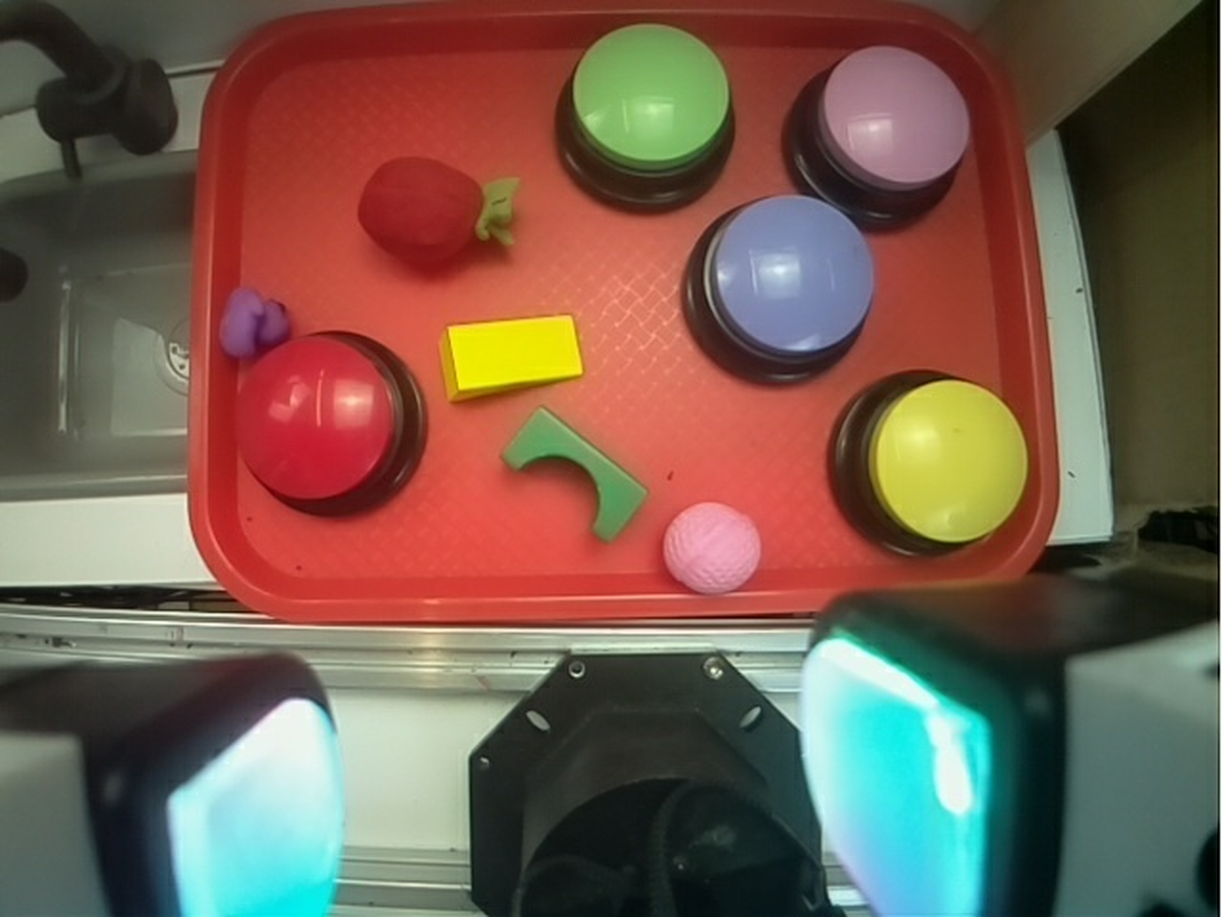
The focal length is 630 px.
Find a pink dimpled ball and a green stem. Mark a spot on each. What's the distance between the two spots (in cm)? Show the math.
Pink dimpled ball: pixel (711, 547), depth ≈ 27.7 cm
Green stem: pixel (497, 209), depth ≈ 28.1 cm
Offset across the image ≈ 17.9 cm
Depth offset = 28.1 - 27.7 = 0.4 cm
Distance = sqrt(offset across the image^2 + depth offset^2) = sqrt(17.9^2 + 0.4^2) = 17.9 cm
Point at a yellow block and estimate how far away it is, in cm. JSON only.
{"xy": [512, 356], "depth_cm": 28.9}
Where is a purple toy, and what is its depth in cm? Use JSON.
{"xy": [251, 321], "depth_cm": 28.2}
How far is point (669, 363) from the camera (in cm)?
30.1
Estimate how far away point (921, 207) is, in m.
0.297
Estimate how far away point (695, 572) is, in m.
0.278
